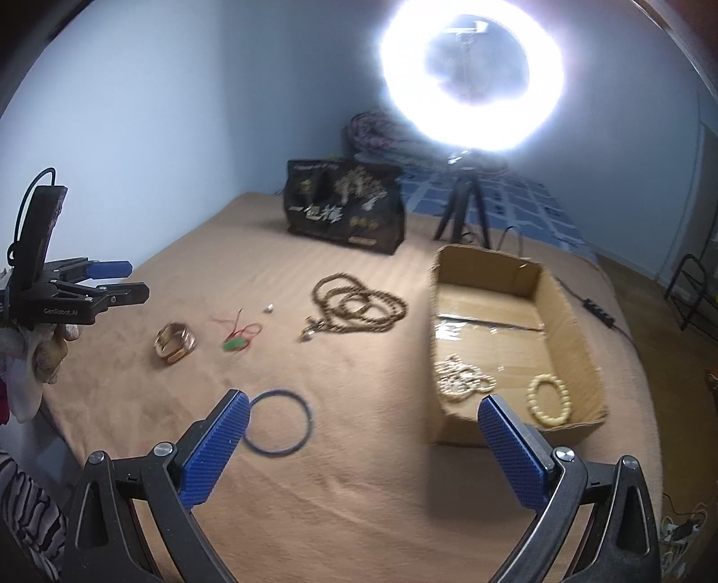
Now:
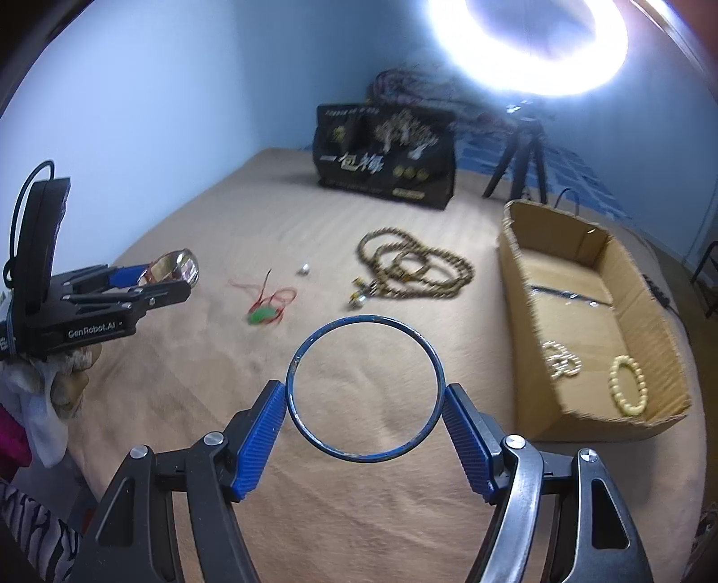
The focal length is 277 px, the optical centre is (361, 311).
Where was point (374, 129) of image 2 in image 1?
[334, 183]
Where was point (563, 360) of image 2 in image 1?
[476, 379]
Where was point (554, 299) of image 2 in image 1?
[479, 328]
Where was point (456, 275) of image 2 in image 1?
[390, 312]
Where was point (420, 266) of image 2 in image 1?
[362, 305]
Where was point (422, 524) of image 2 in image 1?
[347, 503]
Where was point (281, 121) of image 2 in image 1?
[259, 166]
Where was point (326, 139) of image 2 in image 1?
[294, 191]
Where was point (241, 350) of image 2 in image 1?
[218, 370]
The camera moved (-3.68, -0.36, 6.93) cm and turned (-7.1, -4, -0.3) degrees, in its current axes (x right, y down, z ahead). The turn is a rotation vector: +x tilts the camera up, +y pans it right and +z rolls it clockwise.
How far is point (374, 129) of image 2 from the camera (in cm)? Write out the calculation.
Match in image 1: (334, 183)
Lens distortion: too large to triangulate
Depth by eye ≈ 36.0 cm
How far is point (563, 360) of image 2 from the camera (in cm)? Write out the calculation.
Match in image 1: (476, 379)
Lens distortion: too large to triangulate
Depth by eye ≈ 18.7 cm
